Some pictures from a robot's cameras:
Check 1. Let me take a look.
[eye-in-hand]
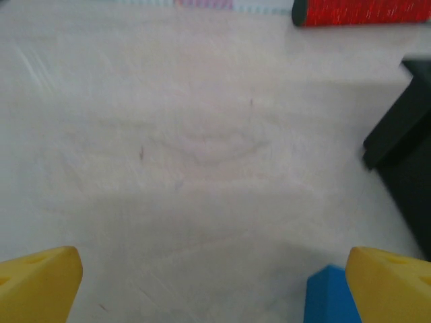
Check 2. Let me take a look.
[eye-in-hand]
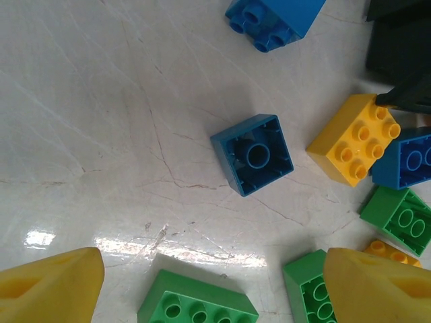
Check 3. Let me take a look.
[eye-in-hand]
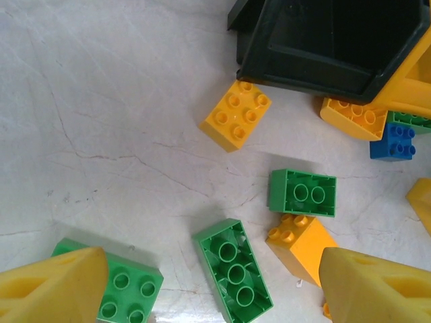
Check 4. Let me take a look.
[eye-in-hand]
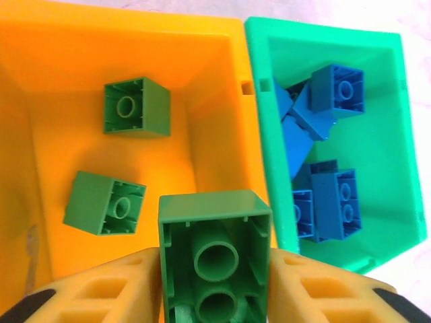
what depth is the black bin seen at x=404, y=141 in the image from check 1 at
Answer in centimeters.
Roughly 17.5 centimetres.
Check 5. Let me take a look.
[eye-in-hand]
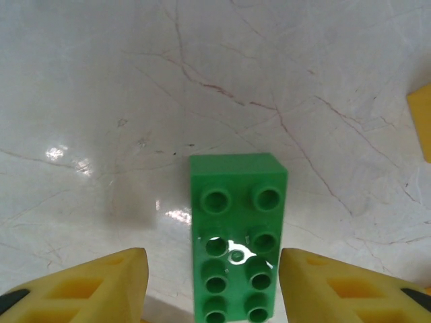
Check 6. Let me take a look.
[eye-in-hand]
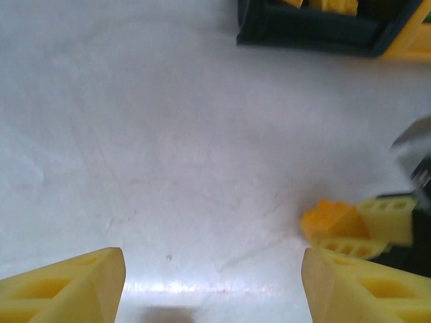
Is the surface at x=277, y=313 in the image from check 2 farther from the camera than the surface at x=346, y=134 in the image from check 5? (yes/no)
Yes.
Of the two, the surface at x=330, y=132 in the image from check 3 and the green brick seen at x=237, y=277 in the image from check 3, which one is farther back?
The surface at x=330, y=132 in the image from check 3.
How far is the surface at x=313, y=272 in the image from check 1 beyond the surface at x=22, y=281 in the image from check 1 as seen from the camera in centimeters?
Roughly 9.7 centimetres.
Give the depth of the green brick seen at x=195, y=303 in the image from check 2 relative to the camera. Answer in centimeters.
Roughly 14.3 centimetres.
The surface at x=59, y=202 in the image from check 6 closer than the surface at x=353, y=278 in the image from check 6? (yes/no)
No.
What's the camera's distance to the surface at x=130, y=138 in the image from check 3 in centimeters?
Roughly 18.0 centimetres.
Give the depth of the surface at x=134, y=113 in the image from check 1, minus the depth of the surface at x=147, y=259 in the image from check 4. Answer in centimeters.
15.6 centimetres.
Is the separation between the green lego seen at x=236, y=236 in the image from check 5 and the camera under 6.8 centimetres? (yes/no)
No.
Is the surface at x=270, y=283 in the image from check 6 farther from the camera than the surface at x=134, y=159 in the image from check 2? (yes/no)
Yes.
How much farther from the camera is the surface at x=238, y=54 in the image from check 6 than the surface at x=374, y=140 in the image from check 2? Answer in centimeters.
5.3 centimetres.
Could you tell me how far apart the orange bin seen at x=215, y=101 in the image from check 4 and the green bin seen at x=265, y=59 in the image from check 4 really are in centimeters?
Roughly 3.4 centimetres.
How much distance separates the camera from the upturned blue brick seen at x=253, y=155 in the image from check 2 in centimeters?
Roughly 14.1 centimetres.
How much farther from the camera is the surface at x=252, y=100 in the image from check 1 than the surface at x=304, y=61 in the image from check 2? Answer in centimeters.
9.9 centimetres.
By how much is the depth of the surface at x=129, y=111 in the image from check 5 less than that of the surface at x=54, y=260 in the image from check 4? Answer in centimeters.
6.6 centimetres.
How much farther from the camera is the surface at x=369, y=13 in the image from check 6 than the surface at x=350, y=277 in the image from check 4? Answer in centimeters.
13.9 centimetres.
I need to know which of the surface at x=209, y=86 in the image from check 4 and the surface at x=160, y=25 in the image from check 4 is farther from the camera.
The surface at x=209, y=86 in the image from check 4.
